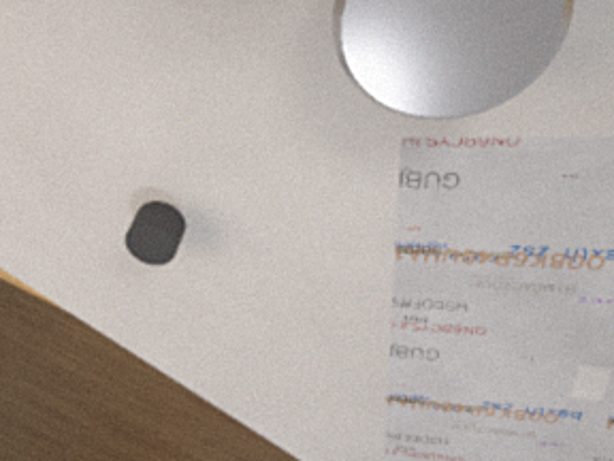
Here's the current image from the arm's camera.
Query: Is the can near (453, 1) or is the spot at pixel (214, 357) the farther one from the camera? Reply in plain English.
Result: The spot at pixel (214, 357) is the farther one.
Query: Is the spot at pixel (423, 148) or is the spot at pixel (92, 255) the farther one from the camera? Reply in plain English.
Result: The spot at pixel (92, 255) is the farther one.
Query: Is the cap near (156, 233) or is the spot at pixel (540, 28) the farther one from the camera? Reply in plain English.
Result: The cap near (156, 233) is the farther one.
